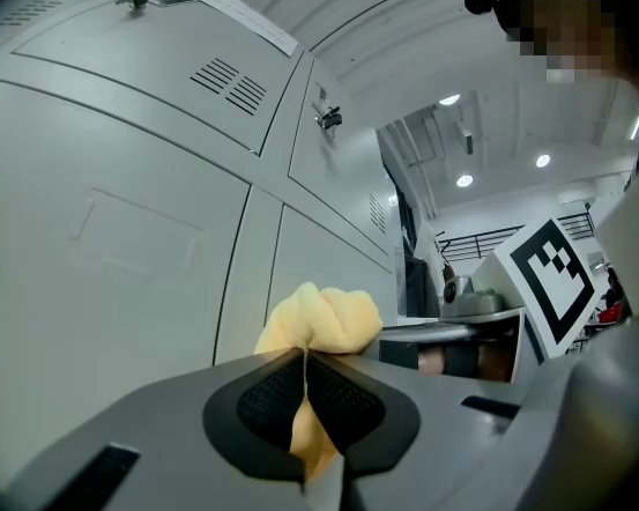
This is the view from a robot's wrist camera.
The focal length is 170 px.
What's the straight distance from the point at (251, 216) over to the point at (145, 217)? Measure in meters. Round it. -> Measured in 3D, the distance from the point at (251, 216) to the point at (145, 217) is 0.07 m.
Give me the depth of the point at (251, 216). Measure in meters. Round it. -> The camera is separated from the point at (251, 216) by 0.11 m.
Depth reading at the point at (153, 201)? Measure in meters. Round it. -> The point at (153, 201) is at a depth of 0.07 m.
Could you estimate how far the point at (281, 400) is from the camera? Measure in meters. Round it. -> The point at (281, 400) lies at roughly 0.07 m from the camera.
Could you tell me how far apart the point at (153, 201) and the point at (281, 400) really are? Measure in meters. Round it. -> From the point at (153, 201) to the point at (281, 400) it is 0.13 m.
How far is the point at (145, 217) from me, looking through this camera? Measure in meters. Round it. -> From the lens, the point at (145, 217) is about 0.06 m away.
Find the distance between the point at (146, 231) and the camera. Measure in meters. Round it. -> The z-distance from the camera to the point at (146, 231) is 0.06 m.
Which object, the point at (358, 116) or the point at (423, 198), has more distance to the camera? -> As for the point at (358, 116) and the point at (423, 198), the farther away is the point at (423, 198).
